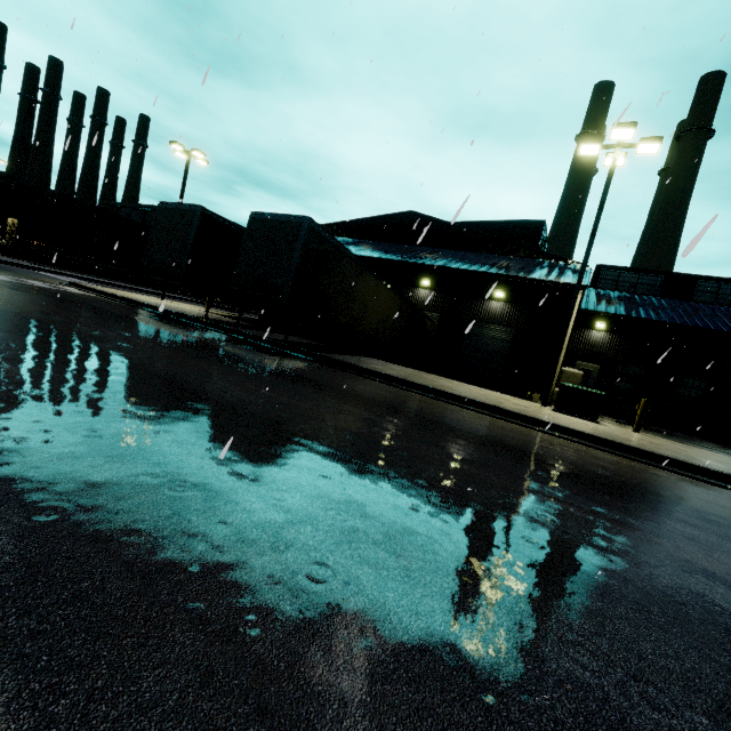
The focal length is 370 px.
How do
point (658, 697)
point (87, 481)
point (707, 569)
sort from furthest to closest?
point (707, 569), point (87, 481), point (658, 697)

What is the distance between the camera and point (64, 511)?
223 cm

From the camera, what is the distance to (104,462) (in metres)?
2.90

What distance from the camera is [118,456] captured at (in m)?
3.04

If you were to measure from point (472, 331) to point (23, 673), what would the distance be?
24.9 metres

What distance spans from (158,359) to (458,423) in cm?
634

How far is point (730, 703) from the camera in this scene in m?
1.98

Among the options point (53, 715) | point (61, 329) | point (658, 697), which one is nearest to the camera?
point (53, 715)

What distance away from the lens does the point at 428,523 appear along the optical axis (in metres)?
3.17

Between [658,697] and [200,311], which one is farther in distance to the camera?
[200,311]

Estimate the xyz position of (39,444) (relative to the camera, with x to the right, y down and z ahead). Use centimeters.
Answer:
(-261, 63, 292)

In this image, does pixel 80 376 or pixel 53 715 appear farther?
pixel 80 376

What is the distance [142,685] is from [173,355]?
7.45 m

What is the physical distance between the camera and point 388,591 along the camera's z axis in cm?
221

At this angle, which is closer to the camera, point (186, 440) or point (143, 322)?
point (186, 440)

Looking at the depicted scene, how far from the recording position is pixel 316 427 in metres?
5.18

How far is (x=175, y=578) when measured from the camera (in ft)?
6.29

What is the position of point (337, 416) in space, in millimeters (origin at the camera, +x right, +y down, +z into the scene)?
(-467, 848, 6102)

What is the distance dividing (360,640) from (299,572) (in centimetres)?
54

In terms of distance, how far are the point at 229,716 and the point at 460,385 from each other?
14.0 meters

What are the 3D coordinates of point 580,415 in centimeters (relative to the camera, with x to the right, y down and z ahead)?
(749, 173, 1272)

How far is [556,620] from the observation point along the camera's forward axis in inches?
90.8

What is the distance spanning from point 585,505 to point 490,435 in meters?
2.92
